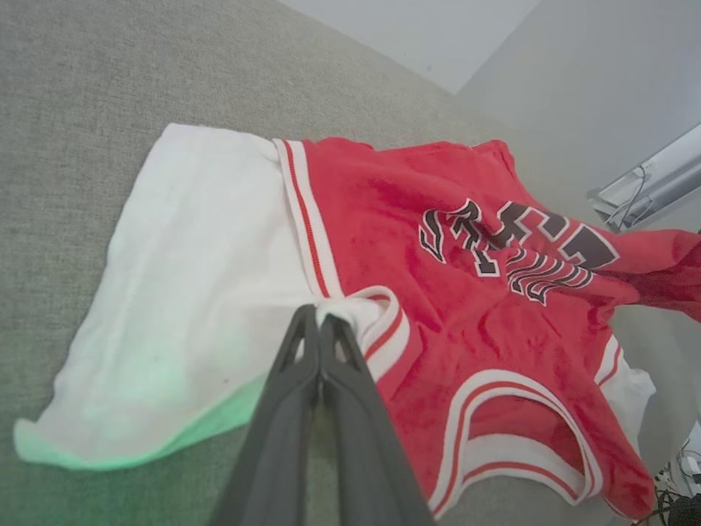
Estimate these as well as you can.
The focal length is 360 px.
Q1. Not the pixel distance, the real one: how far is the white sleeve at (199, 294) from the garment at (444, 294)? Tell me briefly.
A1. The distance of the white sleeve at (199, 294) from the garment at (444, 294) is about 13.7 cm.

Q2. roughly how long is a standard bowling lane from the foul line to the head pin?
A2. it's about 60 feet, or a little over 18 metres.

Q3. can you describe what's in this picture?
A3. a dark gripper is reaching toward a rumpled garment with dark lettering, laid out on a grey fabric-like surface.

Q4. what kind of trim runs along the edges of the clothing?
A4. the edges have a white band with a thin red stripe running along it.

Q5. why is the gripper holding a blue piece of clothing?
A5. the clothing by the gripper isn't blue, it's red and white.

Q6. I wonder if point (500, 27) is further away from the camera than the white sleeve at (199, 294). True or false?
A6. true

